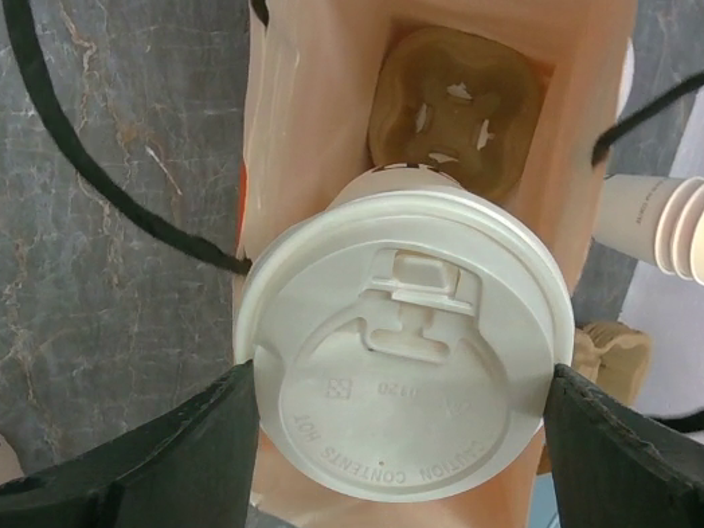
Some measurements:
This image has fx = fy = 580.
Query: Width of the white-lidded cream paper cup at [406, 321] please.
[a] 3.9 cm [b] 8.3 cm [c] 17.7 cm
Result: [b]
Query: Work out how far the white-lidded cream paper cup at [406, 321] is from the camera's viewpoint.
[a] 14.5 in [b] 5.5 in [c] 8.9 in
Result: [b]
